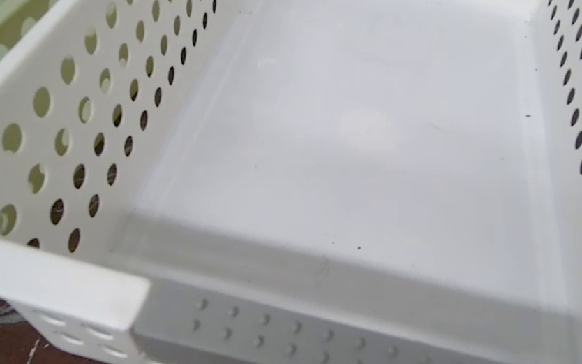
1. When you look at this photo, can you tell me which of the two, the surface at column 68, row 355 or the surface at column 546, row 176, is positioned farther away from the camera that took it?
surface at column 546, row 176
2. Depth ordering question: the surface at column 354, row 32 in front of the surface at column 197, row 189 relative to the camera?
No
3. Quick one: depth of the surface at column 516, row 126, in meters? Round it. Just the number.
0.25
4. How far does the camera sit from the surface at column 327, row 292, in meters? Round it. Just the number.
0.19
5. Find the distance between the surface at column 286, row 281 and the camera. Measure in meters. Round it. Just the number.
0.19
